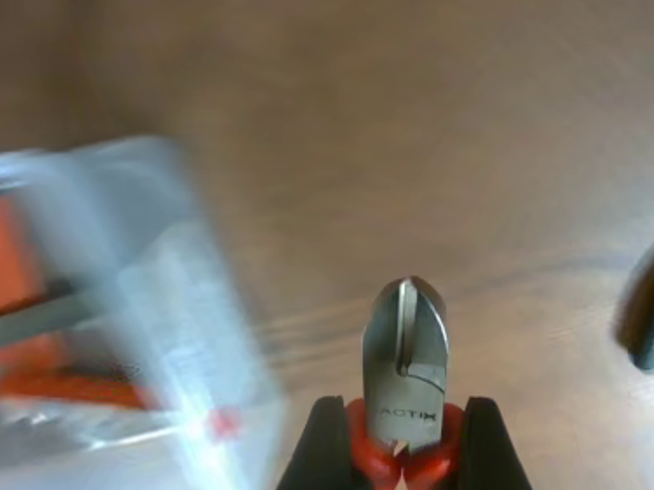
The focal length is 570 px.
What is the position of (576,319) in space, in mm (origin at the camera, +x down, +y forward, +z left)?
(38, 272, -125)

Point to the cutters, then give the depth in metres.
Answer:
(407,353), 0.082 metres

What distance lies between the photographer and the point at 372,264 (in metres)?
0.28

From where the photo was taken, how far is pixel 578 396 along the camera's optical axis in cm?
28.8

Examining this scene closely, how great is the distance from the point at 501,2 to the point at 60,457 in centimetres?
34.8

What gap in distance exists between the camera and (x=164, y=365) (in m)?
0.32

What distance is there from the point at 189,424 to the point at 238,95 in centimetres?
18.9

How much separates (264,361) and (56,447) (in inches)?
5.64

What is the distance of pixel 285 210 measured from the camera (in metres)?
0.28

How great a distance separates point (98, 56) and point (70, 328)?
14.6cm

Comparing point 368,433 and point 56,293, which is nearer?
point 368,433

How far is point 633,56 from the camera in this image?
222 millimetres

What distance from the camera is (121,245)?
0.978ft

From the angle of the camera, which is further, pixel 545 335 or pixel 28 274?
pixel 28 274

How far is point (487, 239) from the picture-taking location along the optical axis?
0.26 meters

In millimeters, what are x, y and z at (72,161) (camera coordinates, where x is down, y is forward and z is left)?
(-40, 286, 120)

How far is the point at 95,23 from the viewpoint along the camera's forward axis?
0.26 m
